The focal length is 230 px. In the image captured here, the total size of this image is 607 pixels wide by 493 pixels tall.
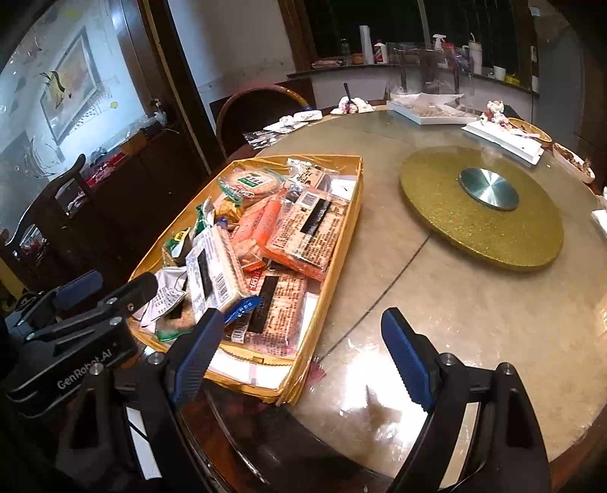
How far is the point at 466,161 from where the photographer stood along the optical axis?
345 millimetres

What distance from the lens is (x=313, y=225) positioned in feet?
0.738

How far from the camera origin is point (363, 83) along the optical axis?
4.011 feet

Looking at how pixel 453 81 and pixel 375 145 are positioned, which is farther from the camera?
pixel 453 81

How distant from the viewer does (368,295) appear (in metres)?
0.244

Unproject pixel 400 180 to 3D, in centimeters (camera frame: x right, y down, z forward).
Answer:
(17.4, -12.2, 37.0)

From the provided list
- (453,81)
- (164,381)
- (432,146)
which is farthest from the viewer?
(453,81)

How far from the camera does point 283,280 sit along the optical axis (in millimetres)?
209

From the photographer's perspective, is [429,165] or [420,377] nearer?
[420,377]

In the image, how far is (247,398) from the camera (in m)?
0.175

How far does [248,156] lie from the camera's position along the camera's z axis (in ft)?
1.919

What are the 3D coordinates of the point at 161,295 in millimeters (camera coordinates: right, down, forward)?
(-143, 46, 207)

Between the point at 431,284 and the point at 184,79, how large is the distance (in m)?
1.735

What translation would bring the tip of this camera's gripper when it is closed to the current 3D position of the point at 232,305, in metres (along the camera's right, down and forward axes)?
(-0.051, 0.004, 0.035)

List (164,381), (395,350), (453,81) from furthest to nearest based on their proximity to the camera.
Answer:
(453,81) > (395,350) > (164,381)

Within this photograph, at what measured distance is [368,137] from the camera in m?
0.511

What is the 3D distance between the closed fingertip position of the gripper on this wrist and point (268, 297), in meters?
0.076

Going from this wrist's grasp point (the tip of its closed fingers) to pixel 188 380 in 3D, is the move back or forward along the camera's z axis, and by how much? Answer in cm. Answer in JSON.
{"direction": "back", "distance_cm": 5.9}

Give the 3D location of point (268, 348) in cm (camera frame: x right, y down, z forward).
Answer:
(-2.5, 7.8, 17.2)

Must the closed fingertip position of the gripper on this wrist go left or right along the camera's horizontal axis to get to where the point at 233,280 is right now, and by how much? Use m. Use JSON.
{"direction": "left", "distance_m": 0.054}

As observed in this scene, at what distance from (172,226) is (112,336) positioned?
241 mm

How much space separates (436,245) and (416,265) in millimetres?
46

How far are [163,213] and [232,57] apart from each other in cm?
118.0

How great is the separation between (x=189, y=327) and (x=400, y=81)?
165.3cm

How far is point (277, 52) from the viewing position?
1.126 m

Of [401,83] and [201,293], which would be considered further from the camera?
[401,83]

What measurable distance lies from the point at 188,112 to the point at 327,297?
1.664 m
